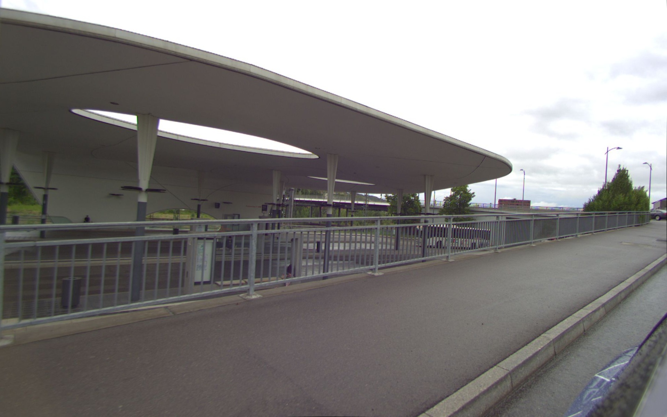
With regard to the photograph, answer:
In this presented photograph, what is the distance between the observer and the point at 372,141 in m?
16.3

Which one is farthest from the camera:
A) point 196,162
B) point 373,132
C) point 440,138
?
point 196,162

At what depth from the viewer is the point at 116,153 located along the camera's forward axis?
25438mm

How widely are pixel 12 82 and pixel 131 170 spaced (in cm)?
4312

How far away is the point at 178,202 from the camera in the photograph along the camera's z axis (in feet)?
142

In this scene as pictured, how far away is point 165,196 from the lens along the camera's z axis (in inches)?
1664

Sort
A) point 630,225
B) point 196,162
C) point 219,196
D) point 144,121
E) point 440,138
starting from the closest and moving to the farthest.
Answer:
point 144,121 → point 440,138 → point 630,225 → point 196,162 → point 219,196

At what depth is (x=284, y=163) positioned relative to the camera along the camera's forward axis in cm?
2654

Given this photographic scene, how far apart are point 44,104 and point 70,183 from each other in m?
28.9

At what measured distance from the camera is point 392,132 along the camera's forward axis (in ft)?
50.7

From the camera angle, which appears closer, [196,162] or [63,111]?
[63,111]

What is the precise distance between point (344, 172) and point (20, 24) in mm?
26228

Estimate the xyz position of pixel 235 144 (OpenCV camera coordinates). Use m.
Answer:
(-6.47, -4.04, 23.93)

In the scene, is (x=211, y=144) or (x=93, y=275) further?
(x=211, y=144)

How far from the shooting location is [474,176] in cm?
2518

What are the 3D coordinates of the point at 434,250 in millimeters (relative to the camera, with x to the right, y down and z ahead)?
(2241, 937, 7372)

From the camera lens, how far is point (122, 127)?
1880cm

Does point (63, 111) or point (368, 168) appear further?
point (368, 168)

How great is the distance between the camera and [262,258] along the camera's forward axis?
2544 cm

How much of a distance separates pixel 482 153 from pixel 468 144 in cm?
200

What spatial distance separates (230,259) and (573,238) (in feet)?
64.0

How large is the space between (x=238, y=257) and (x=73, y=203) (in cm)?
2431

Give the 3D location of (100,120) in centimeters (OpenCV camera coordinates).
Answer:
(-1167, -411, 1757)
